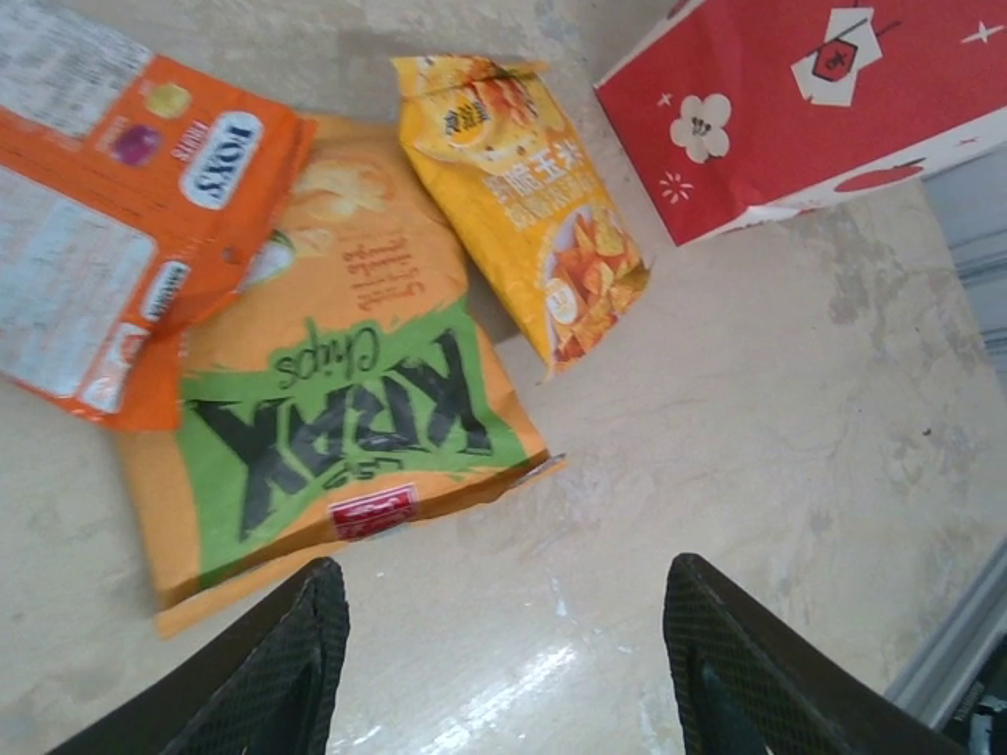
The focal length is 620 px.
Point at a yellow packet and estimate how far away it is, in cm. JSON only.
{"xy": [527, 197], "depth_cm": 27.6}
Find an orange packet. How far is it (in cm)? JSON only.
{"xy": [110, 220], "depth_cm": 19.4}
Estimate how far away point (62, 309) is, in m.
0.184
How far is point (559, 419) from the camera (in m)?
0.312
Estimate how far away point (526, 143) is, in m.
0.286
